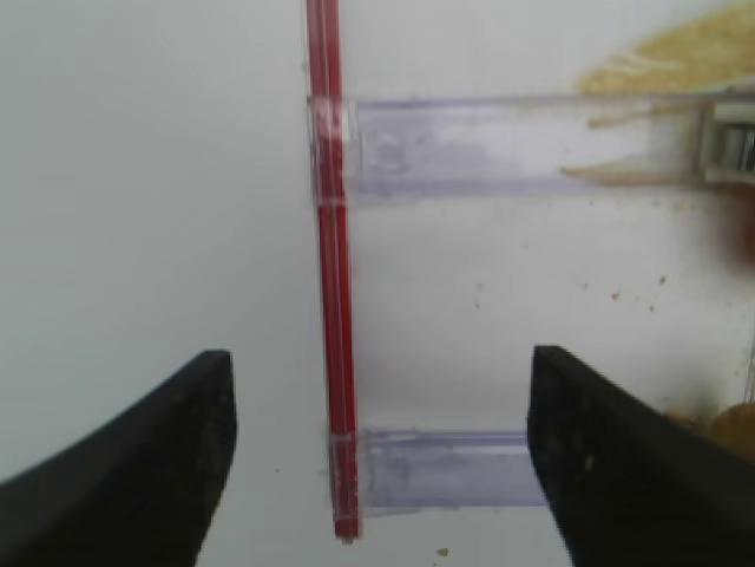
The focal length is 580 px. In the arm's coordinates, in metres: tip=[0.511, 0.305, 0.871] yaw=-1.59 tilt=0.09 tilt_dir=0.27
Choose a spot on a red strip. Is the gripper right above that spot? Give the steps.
Red strip: at (333, 297)
Going straight down, the gripper lands at: (385, 253)
Offset right in the image: about -0.020 m
Offset up in the image: about -0.018 m
Image right, in the arm's axes = (cos(yaw), sin(yaw)) = (cos(-1.59), sin(-1.59)) = (-0.019, -1.000)
Image up, in the arm's axes = (-sin(yaw), cos(yaw)) = (1.000, -0.019)
Move = offset right * image right + offset up * image up = -0.020 * (-0.019, -1.000) + (-0.018) * (1.000, -0.019) = (-0.018, 0.020) m
New position = tip + move = (0.511, 0.305) + (-0.018, 0.020) = (0.493, 0.325) m
Length of the move = sqrt((-0.018)^2 + 0.020^2) = 0.027 m
Lined up (within 0.02 m)? 0.027 >= 0.02, so no
